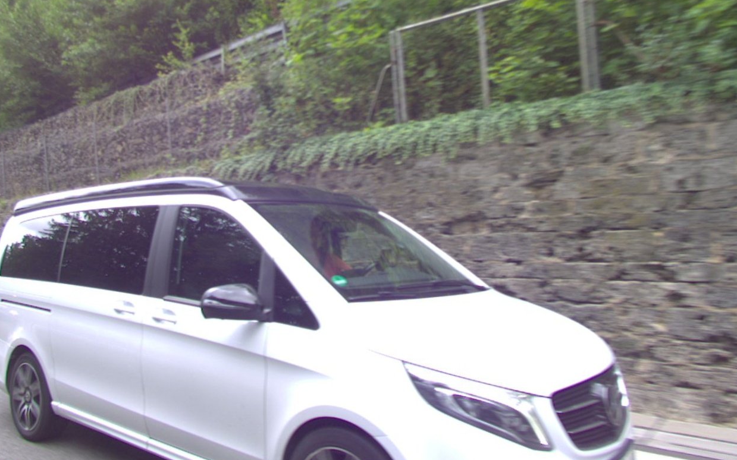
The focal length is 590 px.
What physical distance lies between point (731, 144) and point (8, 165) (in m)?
18.3

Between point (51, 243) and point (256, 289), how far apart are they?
1.93 m

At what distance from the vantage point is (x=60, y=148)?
1516cm

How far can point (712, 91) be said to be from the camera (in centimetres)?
560

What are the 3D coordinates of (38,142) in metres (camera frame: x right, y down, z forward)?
(-9.93, -2.56, 16.97)

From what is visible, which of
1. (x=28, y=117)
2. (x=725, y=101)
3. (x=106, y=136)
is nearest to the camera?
(x=725, y=101)

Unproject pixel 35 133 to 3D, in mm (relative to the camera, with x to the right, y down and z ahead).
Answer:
(-10127, -2852, 17100)

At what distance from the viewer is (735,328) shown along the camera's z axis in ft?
16.5

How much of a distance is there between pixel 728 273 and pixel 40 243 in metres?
5.60

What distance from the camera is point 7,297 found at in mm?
4590

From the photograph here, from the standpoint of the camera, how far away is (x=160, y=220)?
15.0ft

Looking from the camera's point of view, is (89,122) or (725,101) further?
(89,122)

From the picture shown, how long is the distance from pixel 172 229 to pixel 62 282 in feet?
4.94

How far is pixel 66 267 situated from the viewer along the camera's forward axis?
4.39 meters

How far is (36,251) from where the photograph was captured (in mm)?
4472

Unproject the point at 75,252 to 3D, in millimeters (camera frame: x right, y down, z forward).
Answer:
(-2063, 152, 3980)

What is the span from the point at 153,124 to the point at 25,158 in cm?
621

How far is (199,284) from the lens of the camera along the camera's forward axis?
378 centimetres

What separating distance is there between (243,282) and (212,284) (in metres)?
0.25

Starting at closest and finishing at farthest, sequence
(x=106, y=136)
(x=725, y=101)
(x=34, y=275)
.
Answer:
(x=34, y=275), (x=725, y=101), (x=106, y=136)

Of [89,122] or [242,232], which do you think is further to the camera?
[89,122]

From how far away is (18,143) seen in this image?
17.9m

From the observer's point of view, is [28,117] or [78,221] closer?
[78,221]
